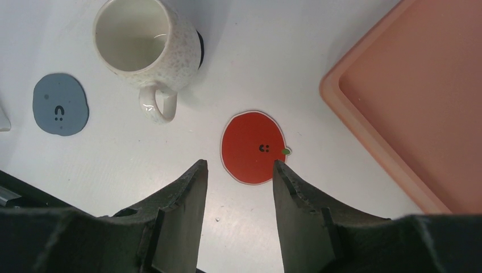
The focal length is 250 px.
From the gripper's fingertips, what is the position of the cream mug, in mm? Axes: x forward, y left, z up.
(145, 113, 132)
